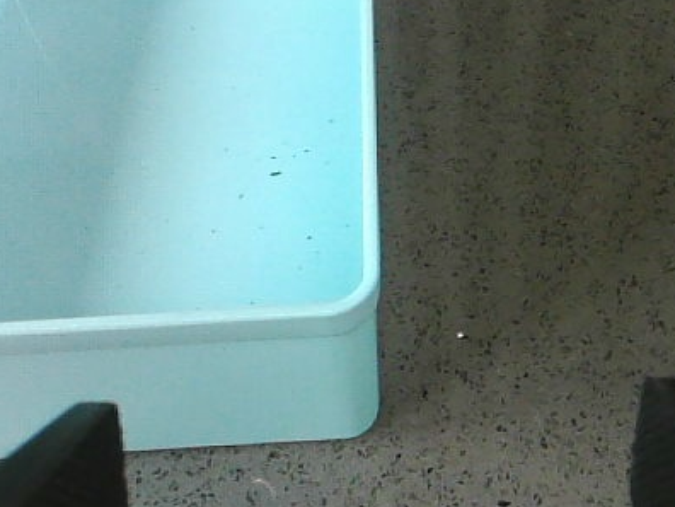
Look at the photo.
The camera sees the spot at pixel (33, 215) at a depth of 409mm.
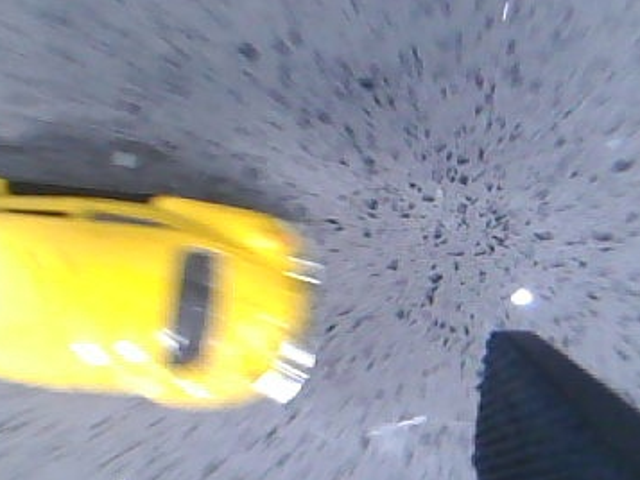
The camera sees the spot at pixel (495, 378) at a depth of 117mm.
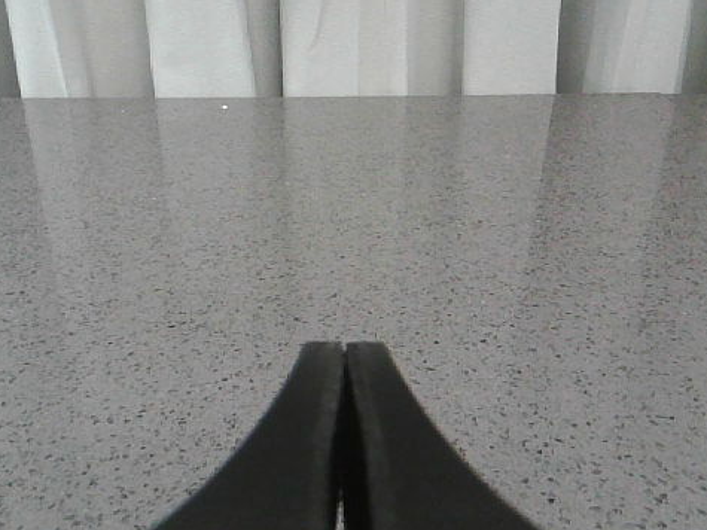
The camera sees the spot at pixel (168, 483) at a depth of 266mm.
